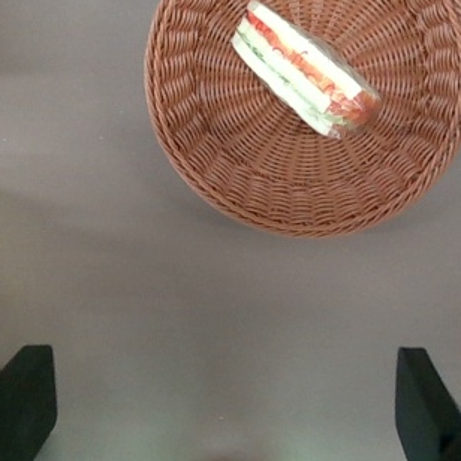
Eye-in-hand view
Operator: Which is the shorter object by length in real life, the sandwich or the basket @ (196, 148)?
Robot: the sandwich
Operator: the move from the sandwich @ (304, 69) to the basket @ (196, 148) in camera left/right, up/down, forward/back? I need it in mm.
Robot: left by 99 mm, then down by 61 mm, then forward by 91 mm
